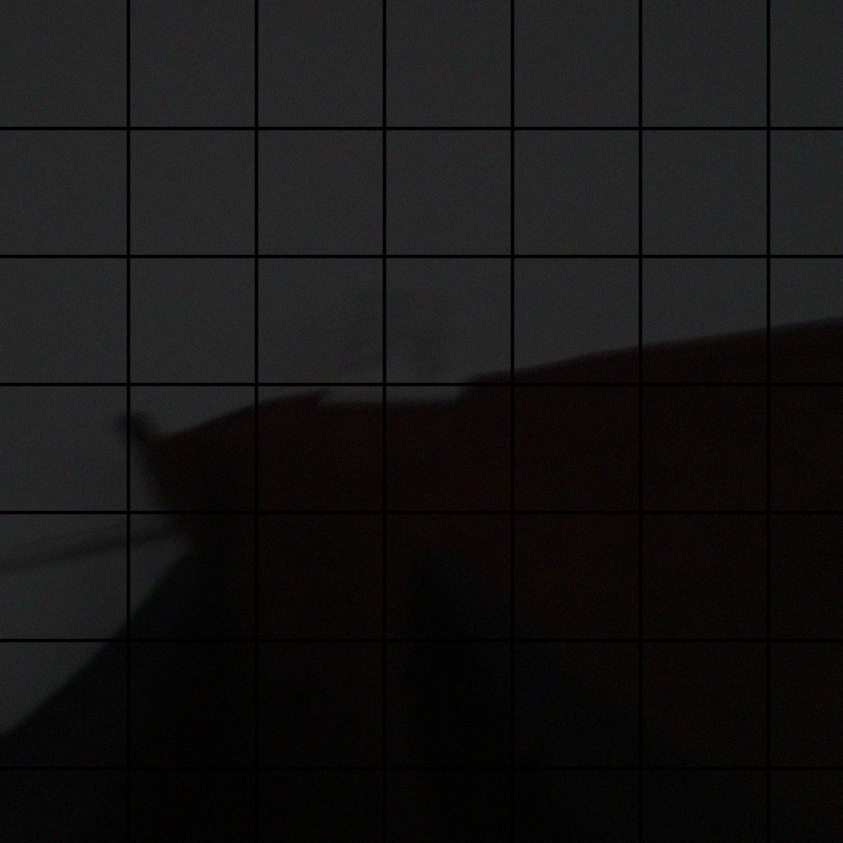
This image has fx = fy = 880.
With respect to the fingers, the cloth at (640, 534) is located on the right.
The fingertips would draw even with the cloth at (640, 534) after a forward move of 1.9 inches.
